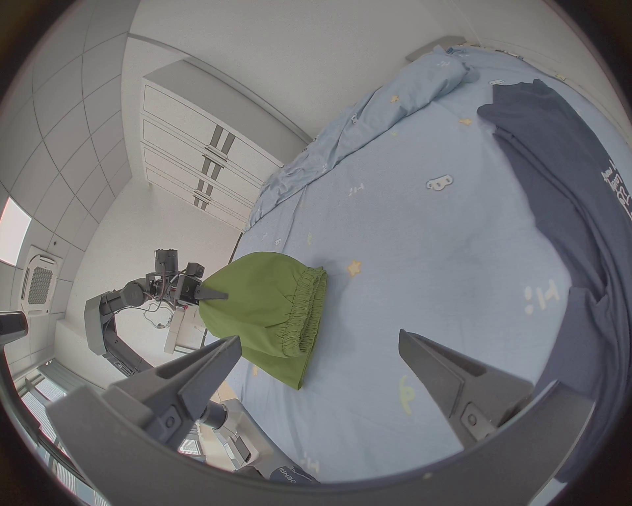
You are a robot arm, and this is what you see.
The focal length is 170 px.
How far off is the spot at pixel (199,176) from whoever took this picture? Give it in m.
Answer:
Depth: 1.558 m.
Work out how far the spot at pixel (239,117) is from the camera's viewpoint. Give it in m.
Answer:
1.099 m or so.
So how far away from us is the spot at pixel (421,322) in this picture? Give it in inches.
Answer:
The camera is 8.0 in from the spot at pixel (421,322).
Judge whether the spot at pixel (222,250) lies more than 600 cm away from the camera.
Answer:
no
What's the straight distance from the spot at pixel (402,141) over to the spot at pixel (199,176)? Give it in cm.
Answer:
198.9 cm
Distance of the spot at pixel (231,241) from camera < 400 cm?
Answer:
yes
